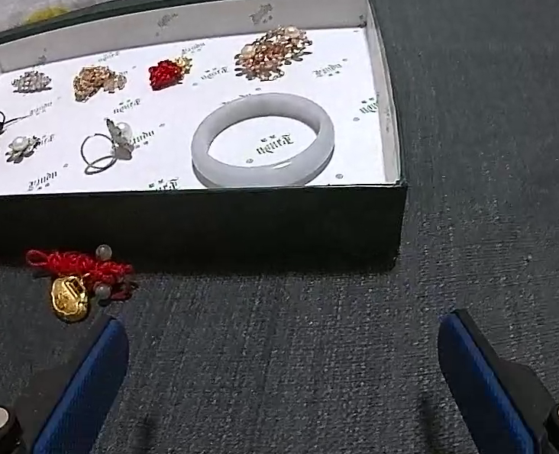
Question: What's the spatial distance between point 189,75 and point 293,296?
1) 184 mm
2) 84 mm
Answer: 1)

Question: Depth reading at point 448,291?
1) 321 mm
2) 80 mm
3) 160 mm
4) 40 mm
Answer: 3)

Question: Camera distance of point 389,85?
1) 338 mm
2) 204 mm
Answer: 2)

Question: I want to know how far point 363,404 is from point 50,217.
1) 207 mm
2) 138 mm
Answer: 2)

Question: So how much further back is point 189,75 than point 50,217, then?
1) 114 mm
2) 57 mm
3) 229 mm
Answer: 1)

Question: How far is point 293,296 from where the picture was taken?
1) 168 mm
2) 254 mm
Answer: 1)

